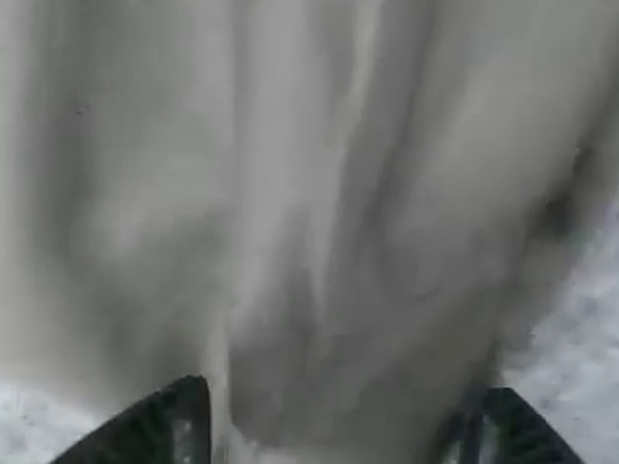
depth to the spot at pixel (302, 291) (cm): 13.2
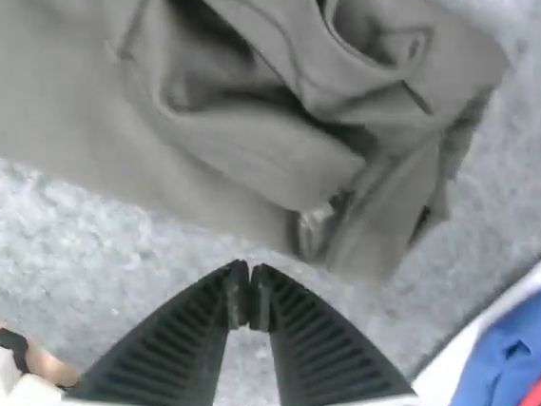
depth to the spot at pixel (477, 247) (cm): 20.5
